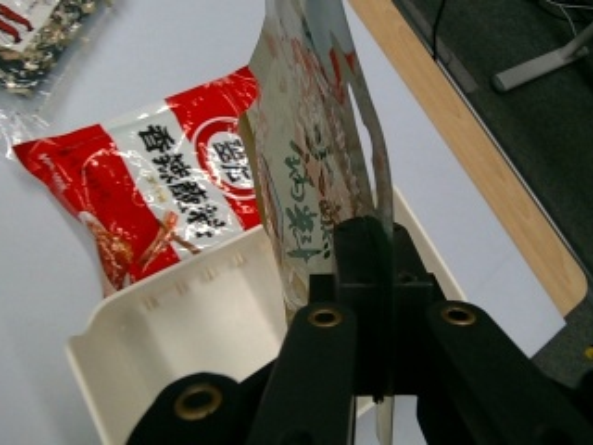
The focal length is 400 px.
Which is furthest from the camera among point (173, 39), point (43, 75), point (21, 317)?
point (173, 39)

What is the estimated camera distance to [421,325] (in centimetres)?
7.1

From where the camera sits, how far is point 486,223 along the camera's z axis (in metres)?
0.41

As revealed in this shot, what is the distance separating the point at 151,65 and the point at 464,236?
0.35 metres

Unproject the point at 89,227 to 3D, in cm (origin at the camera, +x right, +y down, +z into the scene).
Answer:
(-15.2, 0.3, 31.1)

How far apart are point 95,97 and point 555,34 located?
1.82 meters

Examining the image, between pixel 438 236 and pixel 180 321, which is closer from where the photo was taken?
pixel 180 321

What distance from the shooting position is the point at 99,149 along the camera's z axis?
1.102ft

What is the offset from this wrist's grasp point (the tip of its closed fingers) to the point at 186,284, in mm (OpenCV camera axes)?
(-104, 42, 214)

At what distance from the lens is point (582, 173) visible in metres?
1.35

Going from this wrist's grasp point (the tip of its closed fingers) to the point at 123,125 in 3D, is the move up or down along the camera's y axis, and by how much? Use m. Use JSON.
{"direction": "up", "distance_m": 0.090}

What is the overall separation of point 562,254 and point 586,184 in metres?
1.17

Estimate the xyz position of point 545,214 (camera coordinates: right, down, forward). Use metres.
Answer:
(0.833, -0.028, 1.274)

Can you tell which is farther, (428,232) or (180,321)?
(428,232)

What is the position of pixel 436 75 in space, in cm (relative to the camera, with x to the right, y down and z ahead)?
(17.2, -18.0, 47.9)

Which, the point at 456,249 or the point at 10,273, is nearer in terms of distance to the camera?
the point at 10,273

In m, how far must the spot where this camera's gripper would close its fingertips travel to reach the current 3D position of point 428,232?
0.31

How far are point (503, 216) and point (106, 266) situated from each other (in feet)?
1.31

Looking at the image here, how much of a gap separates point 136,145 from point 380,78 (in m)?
0.26

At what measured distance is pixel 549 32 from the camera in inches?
60.51

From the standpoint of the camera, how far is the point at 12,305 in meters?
0.31

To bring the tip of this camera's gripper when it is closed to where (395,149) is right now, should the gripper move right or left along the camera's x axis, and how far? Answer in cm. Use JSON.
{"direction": "right", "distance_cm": 8.6}

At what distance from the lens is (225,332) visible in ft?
1.07

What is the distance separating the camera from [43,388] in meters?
0.30

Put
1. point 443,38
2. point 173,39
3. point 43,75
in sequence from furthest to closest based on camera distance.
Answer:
1. point 443,38
2. point 173,39
3. point 43,75

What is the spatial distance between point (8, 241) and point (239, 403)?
0.34 metres

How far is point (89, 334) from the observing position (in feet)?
0.86
